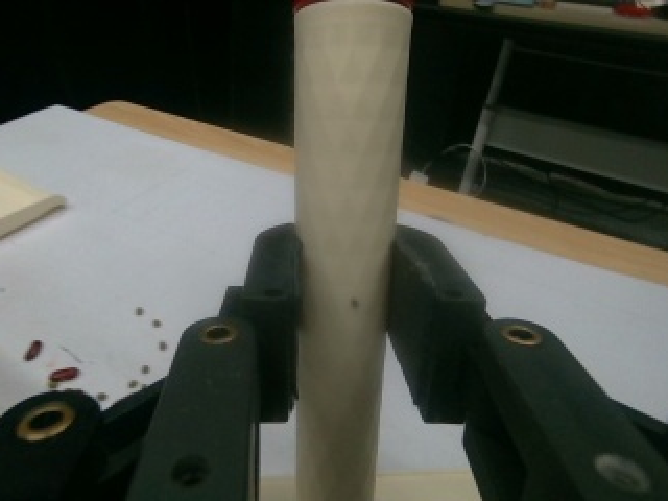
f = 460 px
Please report the distance between the lens and the hand brush located at 345,241.
Options: 0.042 m | 0.020 m | 0.091 m
Answer: 0.091 m
Pixel 245,358 is how far from the camera?
Options: 0.217 m | 0.067 m | 0.120 m
Answer: 0.067 m
How far is it from the hand brush located at 345,241 over to pixel 629,224?
Options: 3.481 m | 1.912 m | 1.050 m
Answer: 1.912 m
Which of pixel 113,209 and pixel 629,224 is the camera farther from?
Options: pixel 113,209 | pixel 629,224
Answer: pixel 629,224
What's the depth of pixel 245,416 in this frame?
Options: 0.055 m | 0.102 m
Answer: 0.055 m
Can you tell if pixel 255,38 is more than 0.65 m away from the camera?
Options: No | Yes
Answer: Yes
what is distance of pixel 506,378 to the camera
Options: 0.110 m | 0.065 m | 0.038 m | 0.023 m
Answer: 0.065 m
How far from pixel 226,366 is pixel 245,358?
Answer: 0.003 m.
